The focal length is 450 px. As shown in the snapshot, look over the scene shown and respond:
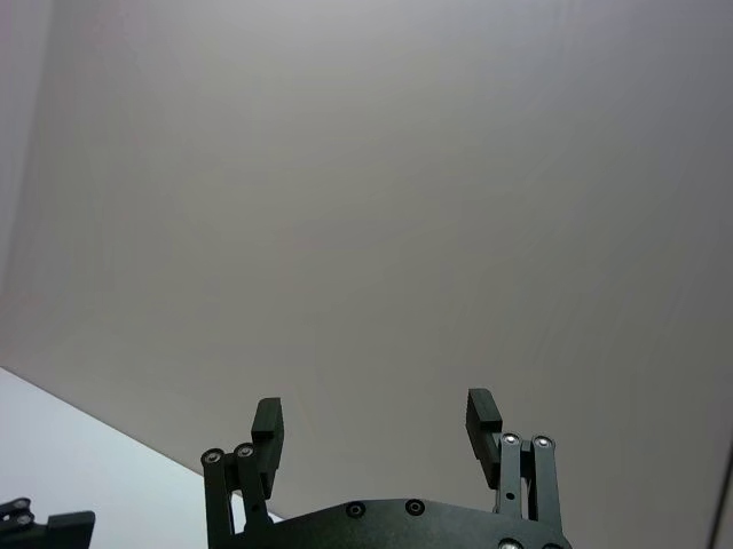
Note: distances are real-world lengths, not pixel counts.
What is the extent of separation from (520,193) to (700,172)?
135 mm

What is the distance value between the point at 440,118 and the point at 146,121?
43.0 cm

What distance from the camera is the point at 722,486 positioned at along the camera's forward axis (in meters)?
0.334

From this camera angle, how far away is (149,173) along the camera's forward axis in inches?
24.54

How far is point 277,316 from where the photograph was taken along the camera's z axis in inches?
20.52

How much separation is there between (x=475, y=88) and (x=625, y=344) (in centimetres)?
26.8

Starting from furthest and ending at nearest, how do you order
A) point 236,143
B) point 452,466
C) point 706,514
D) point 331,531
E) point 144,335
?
point 144,335, point 236,143, point 452,466, point 706,514, point 331,531

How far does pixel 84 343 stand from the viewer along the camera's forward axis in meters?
0.667

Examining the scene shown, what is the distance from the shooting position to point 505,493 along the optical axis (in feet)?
0.402

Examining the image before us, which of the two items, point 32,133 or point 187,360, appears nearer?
point 187,360

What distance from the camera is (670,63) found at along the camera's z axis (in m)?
0.363

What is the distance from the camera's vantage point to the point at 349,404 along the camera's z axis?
475mm

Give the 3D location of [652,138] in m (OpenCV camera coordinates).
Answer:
(0.237, -0.112, 0.366)

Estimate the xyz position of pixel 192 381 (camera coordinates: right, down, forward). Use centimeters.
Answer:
(-21.6, 13.5, 57.1)

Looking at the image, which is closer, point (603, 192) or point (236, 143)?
point (603, 192)

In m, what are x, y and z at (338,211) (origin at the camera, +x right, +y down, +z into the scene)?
(-0.027, -0.070, 0.493)

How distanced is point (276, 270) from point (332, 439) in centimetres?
19.9

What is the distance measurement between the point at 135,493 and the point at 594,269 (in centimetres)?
51.1

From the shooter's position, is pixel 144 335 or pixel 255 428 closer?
pixel 255 428

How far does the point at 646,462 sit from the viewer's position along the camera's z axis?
0.355 m

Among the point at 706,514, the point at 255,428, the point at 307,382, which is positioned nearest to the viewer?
the point at 255,428

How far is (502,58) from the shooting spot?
42.3cm

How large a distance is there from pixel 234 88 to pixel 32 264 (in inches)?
18.71
